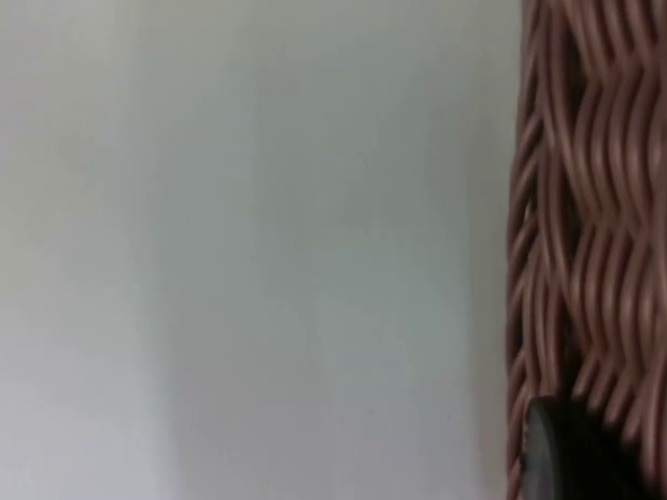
[request] ok so the point at x=24, y=390 and the point at x=410, y=193, which one is further away from the camera in this shot
[reply] For the point at x=24, y=390 versus the point at x=410, y=193, the deeper object is the point at x=410, y=193.
[request] Less than 13 in from the camera: is that where the point at x=138, y=477 is? Yes or no?
[reply] yes
[request] Camera distance of the point at x=279, y=469?
[reply] The camera sees the point at x=279, y=469 at a depth of 8.5 in.
[request] what is distance of the point at x=325, y=439 to the camera
[reply] The distance between the lens and the point at x=325, y=439 is 8.7 in.
[request] Estimate depth: the point at x=352, y=219.
[reply] The estimated depth of the point at x=352, y=219 from the camera is 8.7 in.
[request] distance camera the point at x=439, y=47
[reply] The point at x=439, y=47 sits 9.0 in from the camera.
